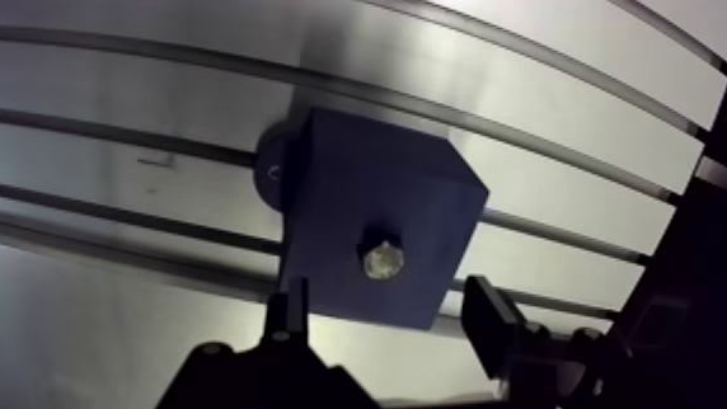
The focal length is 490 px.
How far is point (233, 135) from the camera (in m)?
0.249
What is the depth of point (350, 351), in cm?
31.2
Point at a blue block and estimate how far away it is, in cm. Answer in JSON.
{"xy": [376, 216], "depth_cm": 19.3}
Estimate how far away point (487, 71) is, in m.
0.229
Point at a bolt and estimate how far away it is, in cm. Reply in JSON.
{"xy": [383, 258], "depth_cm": 19.3}
